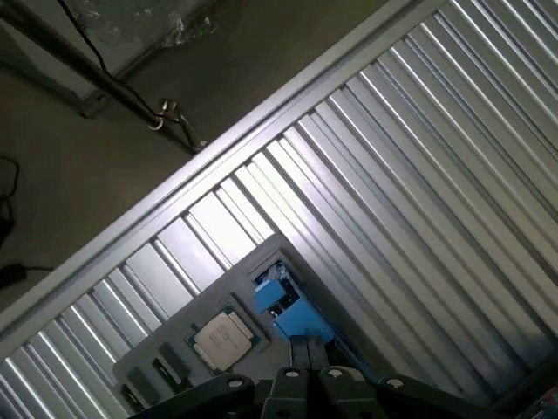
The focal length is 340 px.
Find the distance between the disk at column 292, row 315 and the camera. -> roughly 16.8 cm
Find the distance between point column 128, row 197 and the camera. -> roughly 117.0 cm
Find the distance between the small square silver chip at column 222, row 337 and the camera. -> roughly 30.3 cm
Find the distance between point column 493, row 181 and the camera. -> roughly 33.0 cm
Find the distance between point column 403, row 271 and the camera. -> roughly 32.6 cm
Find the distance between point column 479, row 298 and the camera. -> roughly 32.4 cm
